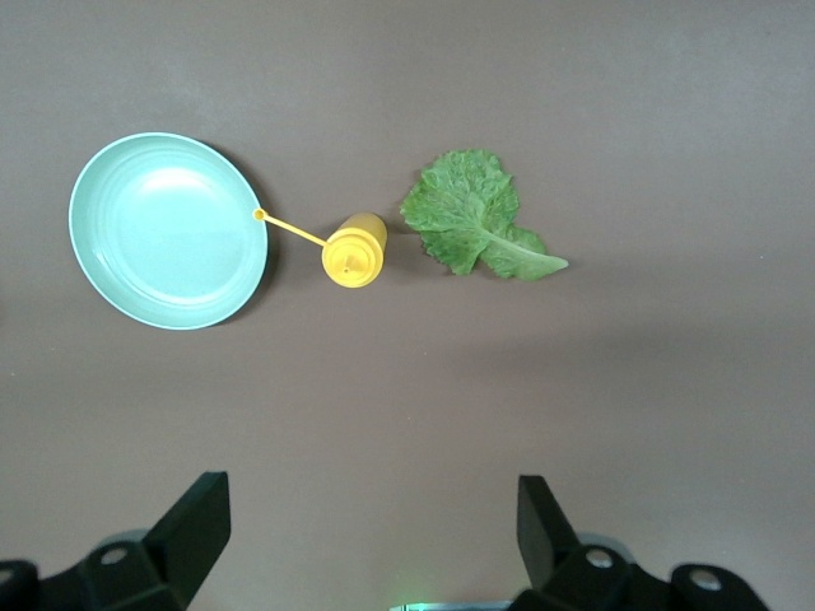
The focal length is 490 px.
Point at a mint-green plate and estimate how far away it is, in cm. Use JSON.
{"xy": [168, 241], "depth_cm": 51.6}
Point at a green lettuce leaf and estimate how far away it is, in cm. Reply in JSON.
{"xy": [462, 204], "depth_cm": 49.5}
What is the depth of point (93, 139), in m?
0.49
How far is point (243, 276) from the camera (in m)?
0.52
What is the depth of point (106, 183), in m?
0.49
